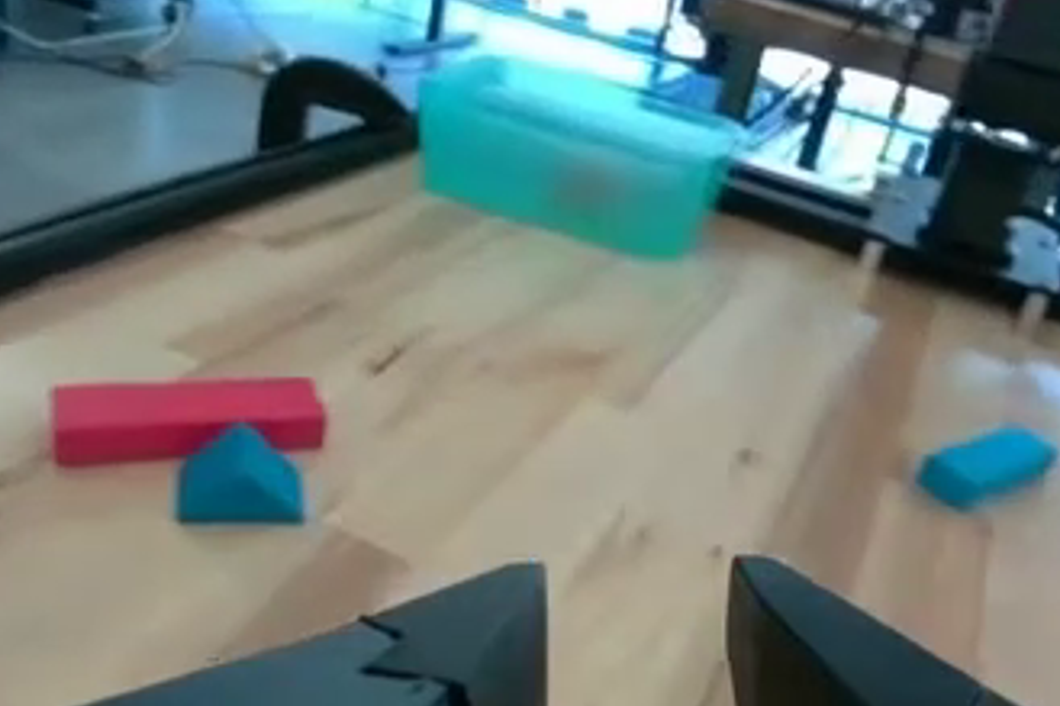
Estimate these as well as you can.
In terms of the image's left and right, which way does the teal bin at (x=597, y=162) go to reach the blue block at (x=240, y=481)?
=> Left.
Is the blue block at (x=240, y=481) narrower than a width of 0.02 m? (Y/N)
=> N.
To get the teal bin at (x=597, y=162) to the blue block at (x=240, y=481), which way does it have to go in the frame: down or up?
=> Down.
